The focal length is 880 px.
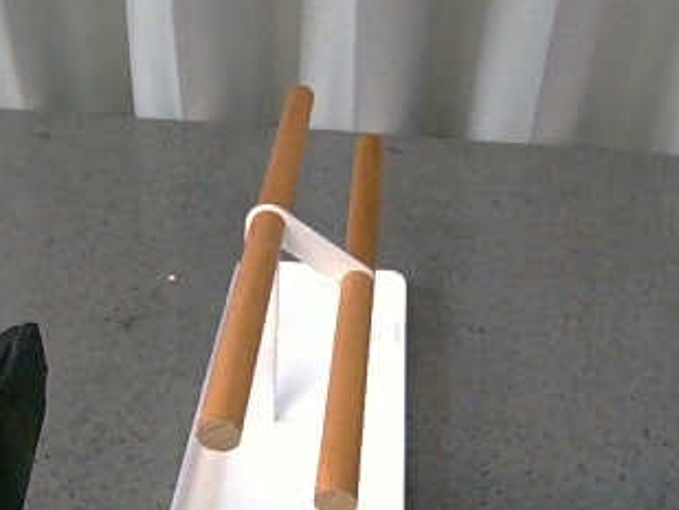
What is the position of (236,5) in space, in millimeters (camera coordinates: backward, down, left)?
(-674, -196, 81)

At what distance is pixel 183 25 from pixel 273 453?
14.04 inches

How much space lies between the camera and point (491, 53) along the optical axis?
68.0cm

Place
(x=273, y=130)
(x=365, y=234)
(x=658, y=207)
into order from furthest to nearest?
(x=273, y=130), (x=658, y=207), (x=365, y=234)

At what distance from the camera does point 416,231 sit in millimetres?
613

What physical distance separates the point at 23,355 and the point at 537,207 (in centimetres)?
58.5

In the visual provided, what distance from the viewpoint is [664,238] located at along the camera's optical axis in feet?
2.056

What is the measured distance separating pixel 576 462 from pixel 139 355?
241 mm

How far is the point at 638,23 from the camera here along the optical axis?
0.680 meters

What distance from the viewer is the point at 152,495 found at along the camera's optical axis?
42.3cm

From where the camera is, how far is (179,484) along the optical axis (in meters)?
0.415

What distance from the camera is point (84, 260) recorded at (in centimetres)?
56.4

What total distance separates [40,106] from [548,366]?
1.549 ft

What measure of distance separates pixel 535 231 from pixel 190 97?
29.2 centimetres

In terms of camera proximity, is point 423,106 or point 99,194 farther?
point 423,106

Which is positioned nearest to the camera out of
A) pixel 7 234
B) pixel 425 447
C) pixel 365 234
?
pixel 365 234

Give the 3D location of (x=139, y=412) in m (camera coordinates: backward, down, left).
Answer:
(-0.463, 0.081, 0.105)

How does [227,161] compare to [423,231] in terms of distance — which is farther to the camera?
[227,161]

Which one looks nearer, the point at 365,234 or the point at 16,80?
the point at 365,234

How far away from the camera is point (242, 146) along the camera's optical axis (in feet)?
2.282

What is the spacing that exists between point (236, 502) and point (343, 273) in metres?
0.122

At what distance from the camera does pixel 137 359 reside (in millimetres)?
495

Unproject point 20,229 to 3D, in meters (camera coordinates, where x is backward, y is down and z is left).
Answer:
(-0.587, -0.017, 0.216)
